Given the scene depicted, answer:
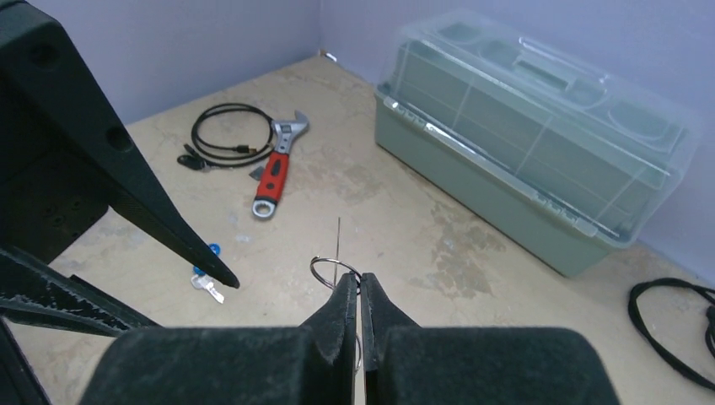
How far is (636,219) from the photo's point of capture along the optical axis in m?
0.426

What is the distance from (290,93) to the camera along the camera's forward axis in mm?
752

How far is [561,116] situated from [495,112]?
0.080m

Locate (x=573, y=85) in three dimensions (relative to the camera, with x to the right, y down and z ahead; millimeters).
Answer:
(277, -161, 480)

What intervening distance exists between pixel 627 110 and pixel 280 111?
556 millimetres

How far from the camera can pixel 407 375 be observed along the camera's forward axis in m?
0.032

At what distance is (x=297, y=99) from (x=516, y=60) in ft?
1.378

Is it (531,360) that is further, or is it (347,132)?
(347,132)

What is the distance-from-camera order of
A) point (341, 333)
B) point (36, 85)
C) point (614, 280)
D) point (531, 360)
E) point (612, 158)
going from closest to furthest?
point (531, 360) < point (341, 333) < point (36, 85) < point (612, 158) < point (614, 280)

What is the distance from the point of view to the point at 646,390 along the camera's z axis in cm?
43.9

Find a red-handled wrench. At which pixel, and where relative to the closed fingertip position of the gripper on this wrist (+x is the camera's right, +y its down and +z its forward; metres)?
[276,173], offset (-0.135, -0.079, 0.423)

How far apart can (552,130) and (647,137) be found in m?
0.102

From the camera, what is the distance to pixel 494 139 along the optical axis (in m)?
0.494

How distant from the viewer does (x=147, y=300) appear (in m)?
0.427

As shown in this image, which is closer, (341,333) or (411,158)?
(341,333)

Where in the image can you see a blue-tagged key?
(203, 283)

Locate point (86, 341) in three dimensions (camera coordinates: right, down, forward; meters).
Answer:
(-0.300, 0.144, 0.390)

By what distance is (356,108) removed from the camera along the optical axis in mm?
750

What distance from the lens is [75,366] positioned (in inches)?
14.67
